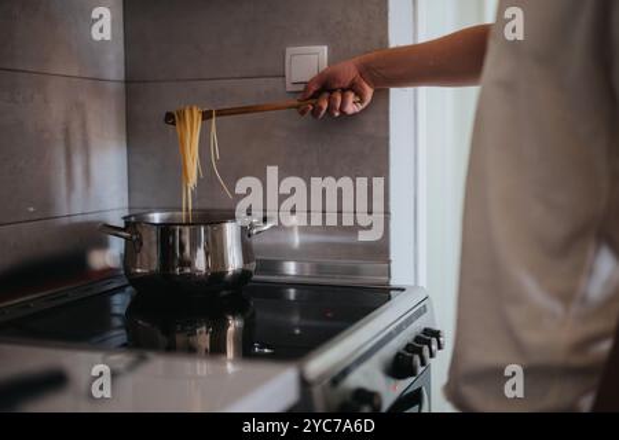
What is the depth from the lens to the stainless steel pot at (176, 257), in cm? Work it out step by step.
Edge pixels: (101, 226), (273, 225)
Real span across the line of sight: about 28.9 cm
Span in pixels = sqrt((273 - 101)^2 + (226 - 225)^2) = 172 px
Focal length: about 720 px
Distance = focal length * real span / span in pixels = 720 * 28.9 / 172 = 121.0 cm
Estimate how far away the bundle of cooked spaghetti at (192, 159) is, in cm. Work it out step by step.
Edge pixels: (182, 107), (191, 220)
Real span across the line of sight: about 21.2 cm
Span in pixels = sqrt((191 - 182)^2 + (220 - 107)^2) = 113 px
Distance = focal length * real span / span in pixels = 720 * 21.2 / 113 = 135.1 cm
